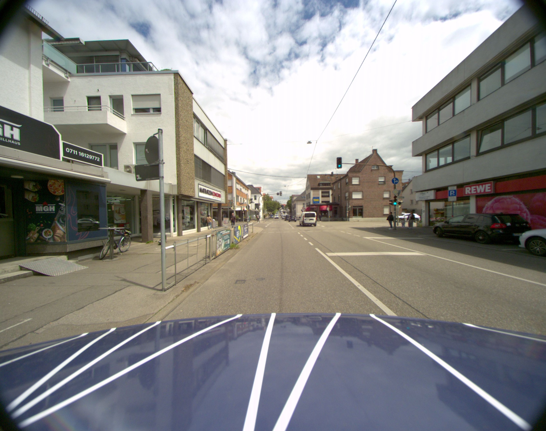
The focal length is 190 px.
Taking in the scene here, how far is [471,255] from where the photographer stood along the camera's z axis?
7.40 m

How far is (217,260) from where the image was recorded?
6.92 meters

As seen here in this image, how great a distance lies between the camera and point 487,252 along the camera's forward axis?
795cm

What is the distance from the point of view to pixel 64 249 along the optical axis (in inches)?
228

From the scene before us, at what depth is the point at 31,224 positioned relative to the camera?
5.75 metres

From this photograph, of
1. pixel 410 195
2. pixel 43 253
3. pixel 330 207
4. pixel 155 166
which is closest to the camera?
pixel 155 166

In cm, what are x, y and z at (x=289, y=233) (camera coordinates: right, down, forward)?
(129, 139, 1647)

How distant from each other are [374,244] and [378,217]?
32981mm

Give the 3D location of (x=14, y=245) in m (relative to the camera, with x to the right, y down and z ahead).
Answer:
(-7.73, 0.82, 5.71)

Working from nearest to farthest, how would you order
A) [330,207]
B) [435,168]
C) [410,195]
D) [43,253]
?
1. [43,253]
2. [435,168]
3. [330,207]
4. [410,195]

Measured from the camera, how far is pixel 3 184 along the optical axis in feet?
17.8

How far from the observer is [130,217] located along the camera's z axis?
12658 mm

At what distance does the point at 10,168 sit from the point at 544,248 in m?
15.3

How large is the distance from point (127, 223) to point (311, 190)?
54.2 m

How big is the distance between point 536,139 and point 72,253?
21.1 m

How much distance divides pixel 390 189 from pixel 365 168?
21.6ft

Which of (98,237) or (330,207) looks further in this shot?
(330,207)

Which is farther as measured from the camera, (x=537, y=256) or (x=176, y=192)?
(x=176, y=192)

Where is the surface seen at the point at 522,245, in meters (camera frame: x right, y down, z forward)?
(9.09, 1.03, 7.00)

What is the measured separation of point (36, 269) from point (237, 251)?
5929 mm

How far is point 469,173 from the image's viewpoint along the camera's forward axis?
523 inches

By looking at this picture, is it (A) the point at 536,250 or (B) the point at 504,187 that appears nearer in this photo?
(A) the point at 536,250

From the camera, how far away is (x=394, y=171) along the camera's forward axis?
38.5m
